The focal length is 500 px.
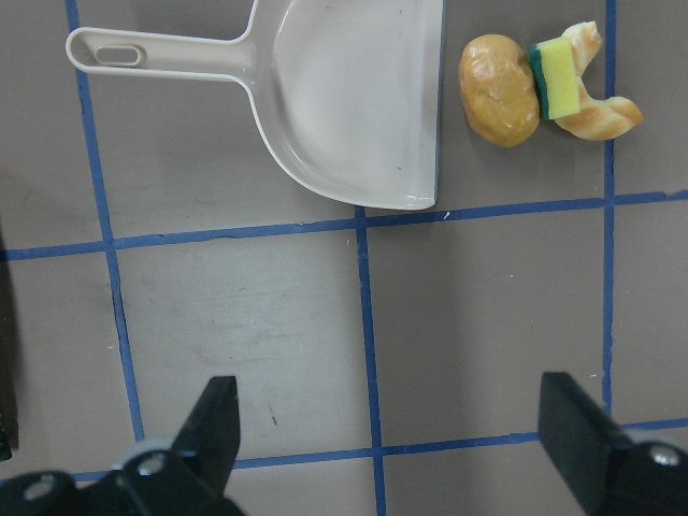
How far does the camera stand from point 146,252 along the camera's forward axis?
1.554 feet

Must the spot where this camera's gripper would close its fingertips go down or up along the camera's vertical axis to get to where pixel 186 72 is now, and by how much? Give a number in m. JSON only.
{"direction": "up", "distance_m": 0.176}

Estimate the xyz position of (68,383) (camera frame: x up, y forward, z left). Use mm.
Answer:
(-125, 494, 280)

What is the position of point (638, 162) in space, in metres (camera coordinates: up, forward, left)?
(0.089, 0.474, -0.270)

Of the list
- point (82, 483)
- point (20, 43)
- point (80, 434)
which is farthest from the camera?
point (80, 434)

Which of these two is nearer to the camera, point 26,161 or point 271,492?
point 26,161

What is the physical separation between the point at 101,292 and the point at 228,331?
0.125m

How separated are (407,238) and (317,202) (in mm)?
92

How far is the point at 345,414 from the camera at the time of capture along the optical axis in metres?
0.508

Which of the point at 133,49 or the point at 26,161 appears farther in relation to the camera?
the point at 26,161

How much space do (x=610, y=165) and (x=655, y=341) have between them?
0.185 metres

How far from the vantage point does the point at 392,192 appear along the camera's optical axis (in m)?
0.467

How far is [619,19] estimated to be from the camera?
453 mm

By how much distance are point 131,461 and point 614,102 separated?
18.71 inches

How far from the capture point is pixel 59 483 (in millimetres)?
91

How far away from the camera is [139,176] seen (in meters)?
0.461

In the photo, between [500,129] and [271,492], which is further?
[271,492]

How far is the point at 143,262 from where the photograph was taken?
47.5 cm

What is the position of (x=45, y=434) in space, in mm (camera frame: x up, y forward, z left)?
(-179, 502, 308)

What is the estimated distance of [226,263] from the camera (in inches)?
18.81

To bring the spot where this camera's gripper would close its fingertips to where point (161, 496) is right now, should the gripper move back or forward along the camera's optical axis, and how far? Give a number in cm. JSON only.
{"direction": "back", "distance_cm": 7.4}

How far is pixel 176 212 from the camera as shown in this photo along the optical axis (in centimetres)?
46.8

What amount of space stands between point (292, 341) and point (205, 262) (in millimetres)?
113

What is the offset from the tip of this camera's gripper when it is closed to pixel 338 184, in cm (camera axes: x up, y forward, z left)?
(10.5, 30.6, 2.5)

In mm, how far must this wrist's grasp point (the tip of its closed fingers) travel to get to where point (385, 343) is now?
341

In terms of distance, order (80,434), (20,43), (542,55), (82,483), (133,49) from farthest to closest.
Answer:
(80,434) → (20,43) → (542,55) → (133,49) → (82,483)

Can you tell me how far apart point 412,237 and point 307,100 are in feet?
0.518
